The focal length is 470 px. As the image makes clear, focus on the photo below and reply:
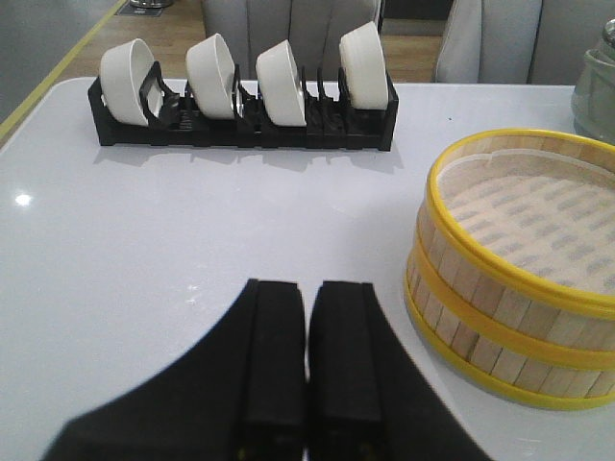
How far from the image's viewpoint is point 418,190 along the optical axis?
602 millimetres

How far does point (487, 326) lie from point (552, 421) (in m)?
0.096

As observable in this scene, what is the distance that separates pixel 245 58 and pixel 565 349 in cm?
131.1

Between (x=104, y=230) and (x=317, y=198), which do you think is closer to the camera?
(x=104, y=230)

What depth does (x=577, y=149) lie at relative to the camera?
0.456 m

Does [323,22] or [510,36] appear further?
[323,22]

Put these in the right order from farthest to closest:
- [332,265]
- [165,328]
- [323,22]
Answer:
[323,22] → [332,265] → [165,328]

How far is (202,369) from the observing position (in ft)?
0.257

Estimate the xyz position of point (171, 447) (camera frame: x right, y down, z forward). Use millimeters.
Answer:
(-18, 31, 61)

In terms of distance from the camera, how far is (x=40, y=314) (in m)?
0.424

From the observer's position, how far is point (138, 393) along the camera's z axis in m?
0.071

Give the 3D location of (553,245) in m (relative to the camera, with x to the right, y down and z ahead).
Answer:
(0.203, 0.030, 0.394)

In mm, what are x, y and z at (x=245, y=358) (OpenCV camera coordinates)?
(-11, 26, 83)

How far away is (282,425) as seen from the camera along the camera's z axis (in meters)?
0.072

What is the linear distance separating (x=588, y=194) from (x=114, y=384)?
44.8 centimetres

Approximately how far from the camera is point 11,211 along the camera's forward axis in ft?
1.737

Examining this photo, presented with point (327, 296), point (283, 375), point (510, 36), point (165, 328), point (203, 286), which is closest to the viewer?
point (283, 375)

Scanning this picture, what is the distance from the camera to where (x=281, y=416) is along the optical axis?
0.073m

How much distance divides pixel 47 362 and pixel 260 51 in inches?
48.67

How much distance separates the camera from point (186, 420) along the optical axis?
6.6cm

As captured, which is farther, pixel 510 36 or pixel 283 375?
pixel 510 36

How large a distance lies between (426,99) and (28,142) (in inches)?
24.05

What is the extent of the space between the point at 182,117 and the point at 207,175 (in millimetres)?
126
